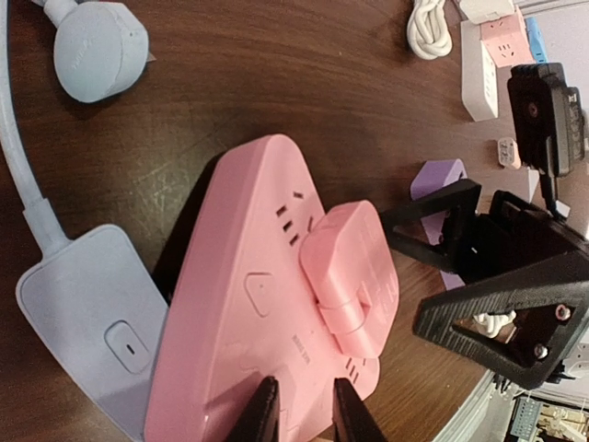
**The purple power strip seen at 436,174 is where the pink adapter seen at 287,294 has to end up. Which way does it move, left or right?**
right

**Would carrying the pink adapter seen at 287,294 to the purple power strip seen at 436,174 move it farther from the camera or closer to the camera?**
farther

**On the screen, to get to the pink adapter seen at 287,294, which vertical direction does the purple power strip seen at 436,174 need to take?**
down

